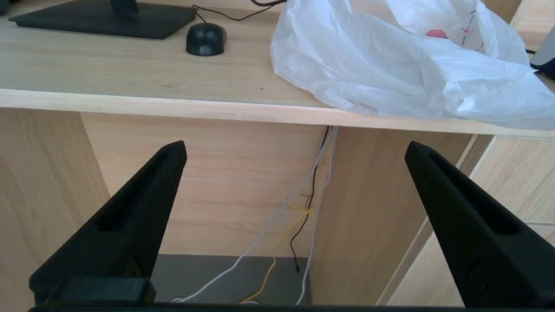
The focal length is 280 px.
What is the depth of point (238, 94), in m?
0.28
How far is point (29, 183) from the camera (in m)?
0.63
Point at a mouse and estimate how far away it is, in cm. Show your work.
Pixel: (206, 33)
Edges: (186, 39), (225, 39)
Span in the image = 225 - 186 = 39 px
True span ≈ 5.0 cm
Distance from the camera = focal length × true span / span in the image = 280 × 5.0 / 39 = 35.9 cm
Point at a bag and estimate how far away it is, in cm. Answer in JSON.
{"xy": [373, 61], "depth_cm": 23.5}
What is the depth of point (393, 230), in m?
0.48
